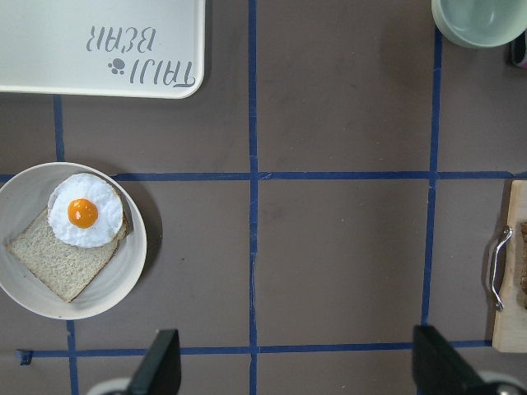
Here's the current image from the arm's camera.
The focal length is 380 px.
### To head to the plate at pixel (25, 195), should the bread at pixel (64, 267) move down or up in the image? Return JSON.
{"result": "up"}

### hey, quick one: which side does the bread need to scoot toward to be centred horizontally in the picture? Return JSON.
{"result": "right"}

### In which horizontal direction in the image should the gripper be moved to increase its clearance from the plate at pixel (25, 195)? Return JSON.
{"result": "right"}

